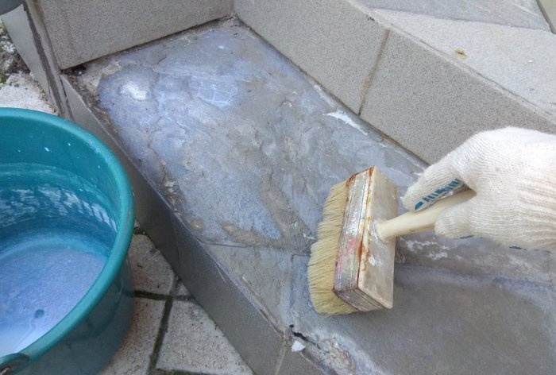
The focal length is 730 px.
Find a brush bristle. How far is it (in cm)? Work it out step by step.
Location: (328, 254)
Opposite edges: (323, 313), (336, 184)
Apparent size = √((336 - 323)² + (313 - 184)²) = 130 px
True size ≈ 12.9 cm
Depth = focal length · true size / apparent size = 730 · 12.9 / 130 = 72.4 cm
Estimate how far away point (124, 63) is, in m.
0.910
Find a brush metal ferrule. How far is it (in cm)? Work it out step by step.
Location: (365, 245)
Opposite edges: (362, 310), (372, 167)
Apparent size = √((372 - 362)² + (310 - 167)²) = 143 px
True size ≈ 13.5 cm
Depth = focal length · true size / apparent size = 730 · 13.5 / 143 = 68.9 cm
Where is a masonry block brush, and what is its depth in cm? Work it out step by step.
Location: (363, 243)
Opposite edges: (320, 311), (396, 186)
Apparent size = √((396 - 320)² + (311 - 186)²) = 146 px
True size ≈ 14.0 cm
Depth = focal length · true size / apparent size = 730 · 14.0 / 146 = 70.0 cm
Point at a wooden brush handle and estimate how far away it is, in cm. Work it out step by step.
Location: (419, 218)
Opposite edges: (378, 236), (474, 193)
Apparent size = √((474 - 378)² + (236 - 193)²) = 105 px
True size ≈ 9.5 cm
Depth = focal length · true size / apparent size = 730 · 9.5 / 105 = 66.0 cm
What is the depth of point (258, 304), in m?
0.717
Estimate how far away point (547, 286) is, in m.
0.748
